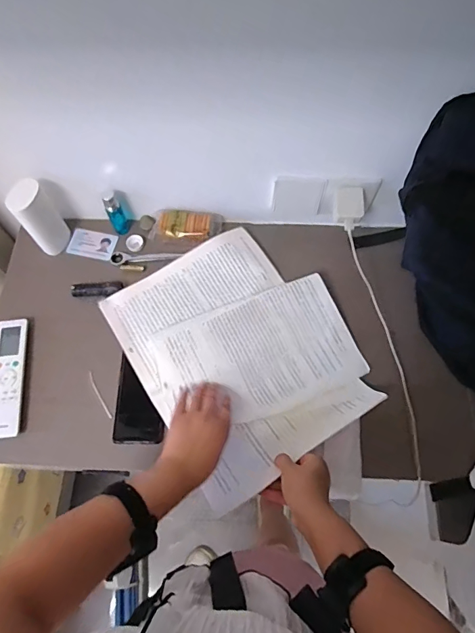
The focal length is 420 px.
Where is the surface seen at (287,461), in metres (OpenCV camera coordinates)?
(0.067, 0.196, 0.568)

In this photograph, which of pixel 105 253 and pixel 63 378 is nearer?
pixel 63 378

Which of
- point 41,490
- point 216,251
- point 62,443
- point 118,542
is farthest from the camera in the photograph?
point 41,490

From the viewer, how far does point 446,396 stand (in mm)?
665

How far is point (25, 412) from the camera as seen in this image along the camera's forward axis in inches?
26.19

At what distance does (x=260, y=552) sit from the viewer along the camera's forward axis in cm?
69.9

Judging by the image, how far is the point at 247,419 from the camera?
25.70 inches

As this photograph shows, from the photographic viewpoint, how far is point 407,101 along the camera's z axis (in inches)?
32.55

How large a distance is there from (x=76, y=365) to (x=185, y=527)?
806 mm

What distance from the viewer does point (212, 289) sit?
29.40 inches

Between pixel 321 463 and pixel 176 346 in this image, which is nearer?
pixel 321 463

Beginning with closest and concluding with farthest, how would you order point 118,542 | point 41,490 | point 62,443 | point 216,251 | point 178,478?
point 118,542
point 178,478
point 62,443
point 216,251
point 41,490

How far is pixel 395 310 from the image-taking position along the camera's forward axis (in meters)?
0.71

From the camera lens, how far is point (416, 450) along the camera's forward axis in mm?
637

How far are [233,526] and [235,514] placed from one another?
3.3 centimetres

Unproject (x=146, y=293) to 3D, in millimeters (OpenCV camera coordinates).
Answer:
(-159, -41, 739)

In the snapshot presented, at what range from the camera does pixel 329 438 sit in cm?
61.8

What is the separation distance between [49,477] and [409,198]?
1017 mm

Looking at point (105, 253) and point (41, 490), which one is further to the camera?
point (41, 490)

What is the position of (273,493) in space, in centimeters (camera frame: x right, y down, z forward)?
(4.8, 24.1, 57.6)

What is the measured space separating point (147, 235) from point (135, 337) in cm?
20.1

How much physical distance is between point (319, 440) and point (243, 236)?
377 mm

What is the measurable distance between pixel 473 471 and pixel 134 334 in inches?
22.13
